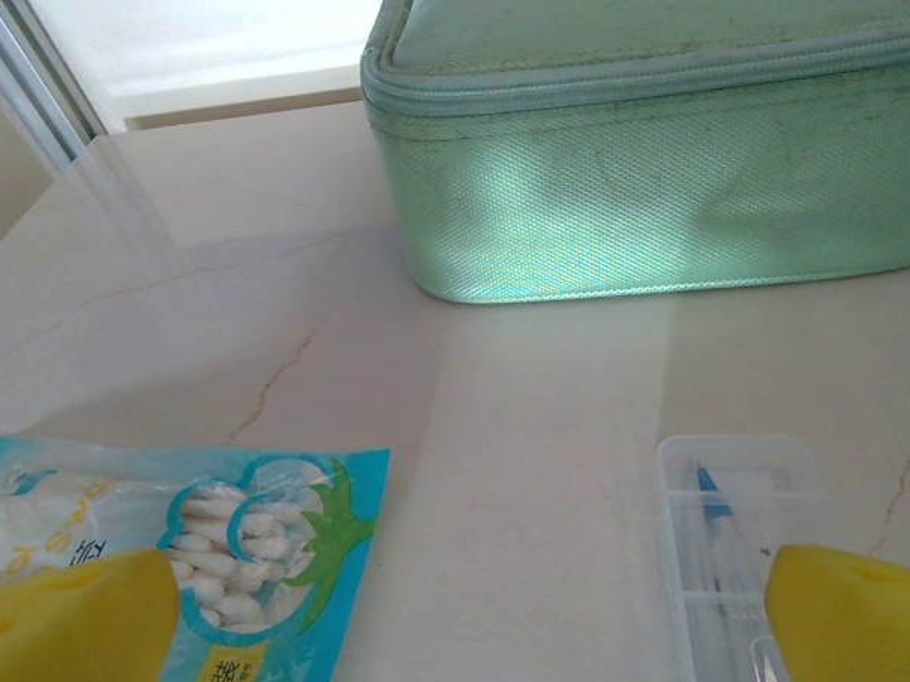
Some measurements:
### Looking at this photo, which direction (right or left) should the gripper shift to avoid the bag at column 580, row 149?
left

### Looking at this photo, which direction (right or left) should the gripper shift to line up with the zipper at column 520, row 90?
right

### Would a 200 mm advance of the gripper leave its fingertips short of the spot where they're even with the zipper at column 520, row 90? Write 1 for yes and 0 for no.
0

